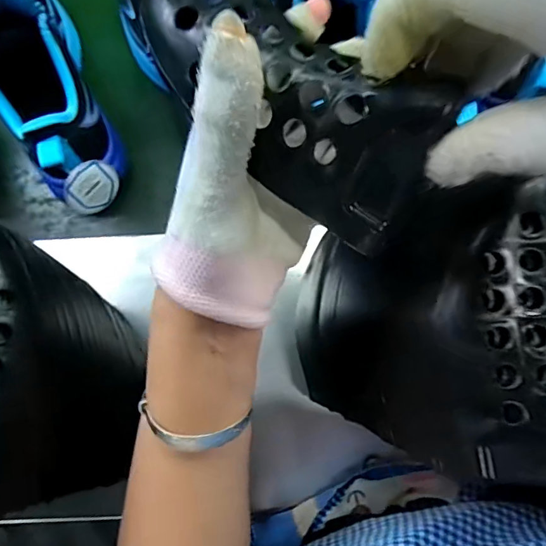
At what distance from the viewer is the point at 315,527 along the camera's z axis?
36.5 centimetres

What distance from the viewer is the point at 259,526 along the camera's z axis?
402mm

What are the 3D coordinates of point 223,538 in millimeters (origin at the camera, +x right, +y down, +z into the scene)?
(-27, 144, 260)

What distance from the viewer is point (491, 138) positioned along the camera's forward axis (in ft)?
0.50

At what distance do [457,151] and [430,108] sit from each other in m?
0.02

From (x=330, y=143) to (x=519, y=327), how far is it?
0.12 metres

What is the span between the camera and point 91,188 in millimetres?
423

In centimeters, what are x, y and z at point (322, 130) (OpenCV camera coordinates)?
(1.7, -5.0, 17.7)

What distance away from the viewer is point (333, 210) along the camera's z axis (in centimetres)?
19.2

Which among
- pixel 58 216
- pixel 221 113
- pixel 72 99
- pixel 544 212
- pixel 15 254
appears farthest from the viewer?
pixel 58 216

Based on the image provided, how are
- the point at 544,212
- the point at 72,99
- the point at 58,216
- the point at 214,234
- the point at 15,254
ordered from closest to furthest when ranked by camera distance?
the point at 214,234
the point at 544,212
the point at 15,254
the point at 72,99
the point at 58,216

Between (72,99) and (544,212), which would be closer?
(544,212)

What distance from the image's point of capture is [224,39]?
0.525 feet

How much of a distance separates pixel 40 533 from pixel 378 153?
1.734ft

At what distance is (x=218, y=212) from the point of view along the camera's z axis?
0.628ft

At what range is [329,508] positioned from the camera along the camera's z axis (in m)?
0.37

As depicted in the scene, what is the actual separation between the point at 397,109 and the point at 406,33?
0.076ft

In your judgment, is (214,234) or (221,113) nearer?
(221,113)

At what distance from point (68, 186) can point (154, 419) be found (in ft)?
0.82

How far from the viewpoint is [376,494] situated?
0.36 meters

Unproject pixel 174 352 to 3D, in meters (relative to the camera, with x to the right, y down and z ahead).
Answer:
(-0.046, 0.037, 0.225)

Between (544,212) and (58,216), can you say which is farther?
(58,216)

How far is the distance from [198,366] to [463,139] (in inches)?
5.74
